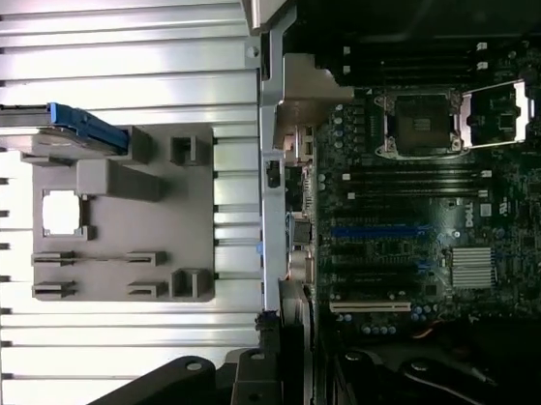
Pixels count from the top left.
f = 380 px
The depth of the surface at (208, 130) is eighteen inches.
The distance from the camera to the surface at (218, 130) is eighteen inches.
The surface at (12, 188) sits eighteen inches from the camera.
The camera is separated from the surface at (234, 150) by eighteen inches.
The surface at (218, 130) and the surface at (14, 71) sit about eleven inches from each other.
Relative to the camera, the surface at (14, 71) sits at a depth of nineteen inches.
